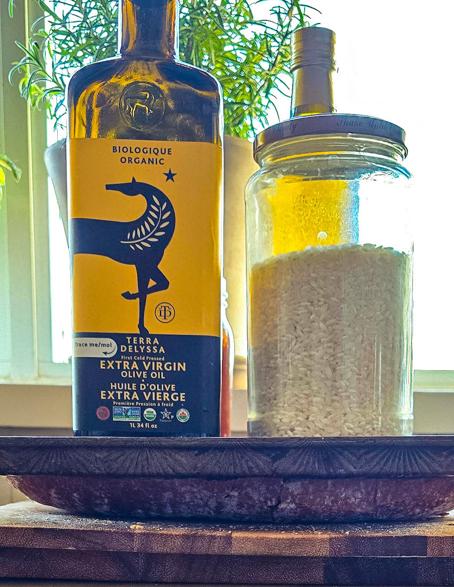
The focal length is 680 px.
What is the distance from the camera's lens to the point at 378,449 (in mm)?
387

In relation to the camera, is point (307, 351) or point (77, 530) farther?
point (307, 351)

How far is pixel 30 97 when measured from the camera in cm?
80

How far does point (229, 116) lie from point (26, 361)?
407mm

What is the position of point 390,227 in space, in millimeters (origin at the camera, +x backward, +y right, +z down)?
(-535, 129, -52)

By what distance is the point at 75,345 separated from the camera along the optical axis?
0.47m

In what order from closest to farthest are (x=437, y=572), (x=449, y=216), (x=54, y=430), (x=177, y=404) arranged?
1. (x=437, y=572)
2. (x=177, y=404)
3. (x=54, y=430)
4. (x=449, y=216)

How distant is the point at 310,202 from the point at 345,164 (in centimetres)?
4

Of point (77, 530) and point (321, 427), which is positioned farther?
point (321, 427)

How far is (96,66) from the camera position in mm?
483

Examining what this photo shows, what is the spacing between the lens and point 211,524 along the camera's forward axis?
42 cm

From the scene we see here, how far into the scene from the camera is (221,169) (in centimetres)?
49

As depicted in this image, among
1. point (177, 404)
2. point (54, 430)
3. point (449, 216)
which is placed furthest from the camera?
point (449, 216)

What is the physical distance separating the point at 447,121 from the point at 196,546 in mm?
746

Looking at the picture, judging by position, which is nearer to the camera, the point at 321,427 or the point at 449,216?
the point at 321,427

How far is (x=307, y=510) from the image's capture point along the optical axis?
16.1 inches

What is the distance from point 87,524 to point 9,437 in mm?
71

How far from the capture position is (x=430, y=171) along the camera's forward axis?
36.8 inches

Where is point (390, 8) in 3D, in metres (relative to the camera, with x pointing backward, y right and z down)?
(-0.94, 0.23, -0.39)

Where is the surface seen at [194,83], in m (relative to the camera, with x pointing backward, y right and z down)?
(-0.48, -0.02, -0.15)

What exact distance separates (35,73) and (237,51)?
228 mm

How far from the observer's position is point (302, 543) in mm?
368

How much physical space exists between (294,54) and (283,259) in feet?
0.61
